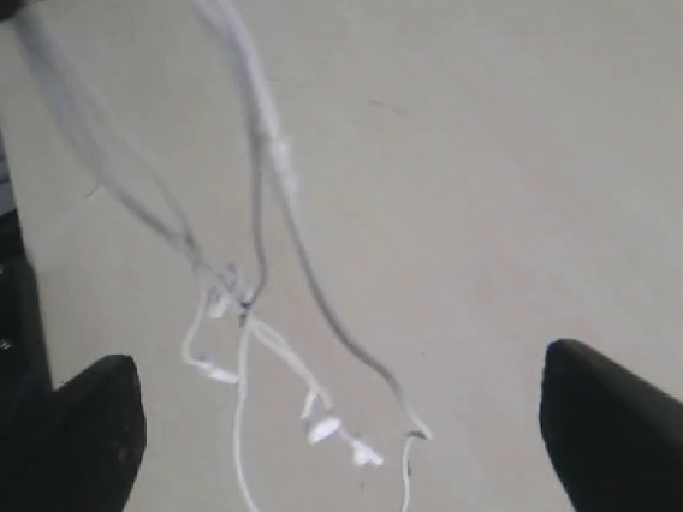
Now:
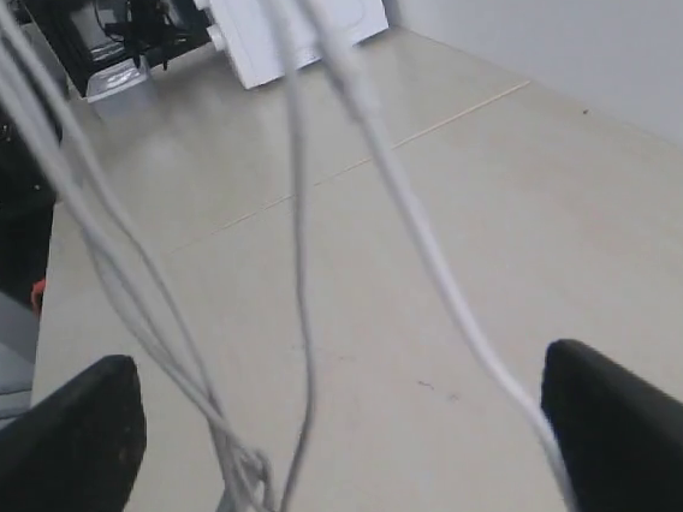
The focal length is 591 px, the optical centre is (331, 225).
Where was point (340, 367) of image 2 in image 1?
[301, 94]
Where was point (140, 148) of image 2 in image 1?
out of view
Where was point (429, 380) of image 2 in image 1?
[381, 102]
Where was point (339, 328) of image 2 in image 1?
[297, 60]
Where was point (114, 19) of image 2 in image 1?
out of view
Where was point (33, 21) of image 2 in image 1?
out of view
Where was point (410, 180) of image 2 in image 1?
out of view
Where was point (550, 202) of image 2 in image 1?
out of view
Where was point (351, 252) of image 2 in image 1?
out of view
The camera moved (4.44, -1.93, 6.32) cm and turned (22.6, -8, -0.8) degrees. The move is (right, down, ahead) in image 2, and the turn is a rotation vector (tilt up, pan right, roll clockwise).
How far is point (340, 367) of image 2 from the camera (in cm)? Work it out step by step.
Match in image 1: (301, 94)
Lens distortion: small
With the camera's turn undone = (301, 94) rotated by (-22.6, 8, 0.8) degrees = (385, 331)
Parallax in x = 385 - 340 = 45 px
Pixels from centre = 385 - 331 = 54 px
Depth = (focal length × move right - pixels from centre × move ahead) / parallax = (591 × 4.44 - 54 × 6.32) / 45 = (2624.04 - 341.28) / 45 = 2282.76 / 45 = 50.7 cm
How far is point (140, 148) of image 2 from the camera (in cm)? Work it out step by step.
Match in image 1: out of view, so can't triangulate
Depth by eye ≈ 101.8 cm
